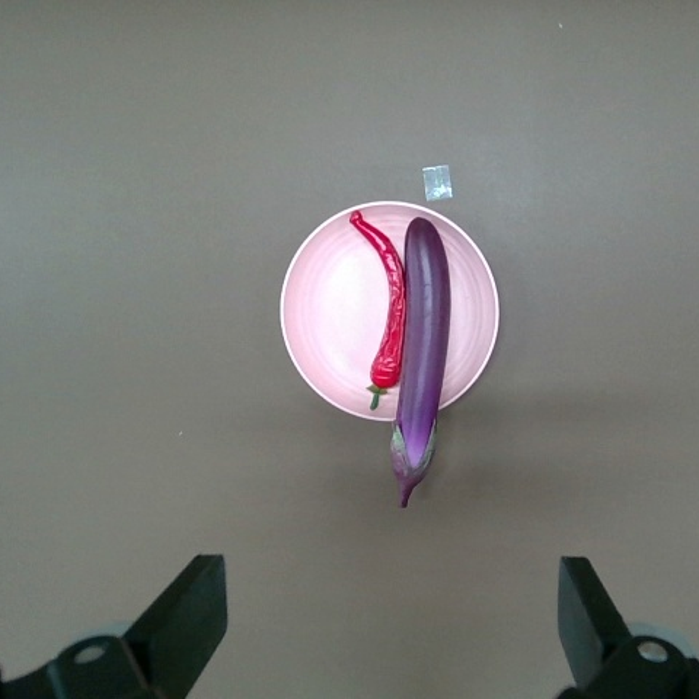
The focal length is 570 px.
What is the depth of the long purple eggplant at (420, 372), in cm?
48.7
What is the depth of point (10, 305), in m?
0.55
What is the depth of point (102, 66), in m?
0.52
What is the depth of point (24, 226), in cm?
53.8
